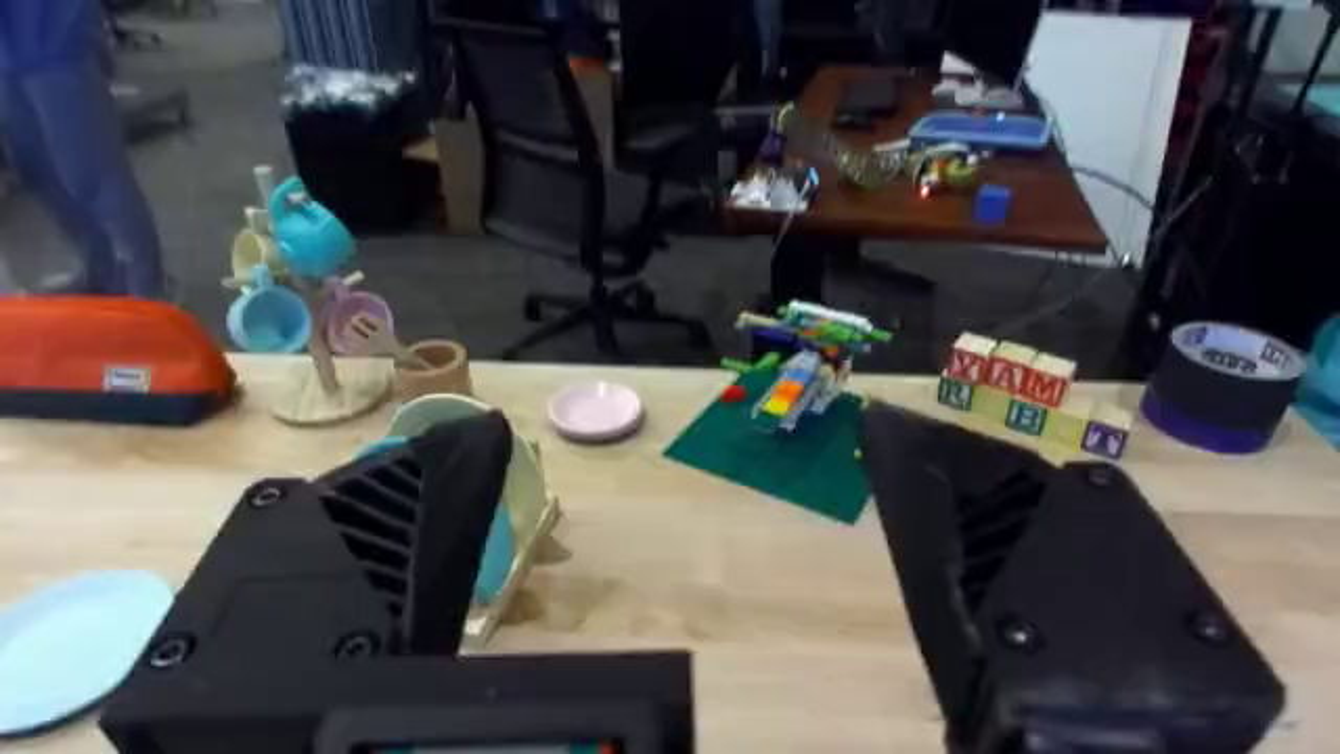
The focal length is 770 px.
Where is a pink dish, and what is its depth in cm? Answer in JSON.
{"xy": [597, 409], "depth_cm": 66.0}
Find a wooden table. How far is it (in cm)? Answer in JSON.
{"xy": [691, 566], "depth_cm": 51.2}
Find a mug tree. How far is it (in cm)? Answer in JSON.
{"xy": [317, 296], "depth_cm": 62.8}
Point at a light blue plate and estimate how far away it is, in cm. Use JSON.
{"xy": [74, 637], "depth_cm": 45.9}
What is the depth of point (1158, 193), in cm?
278.4
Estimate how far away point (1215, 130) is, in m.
2.134
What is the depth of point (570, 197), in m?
2.010
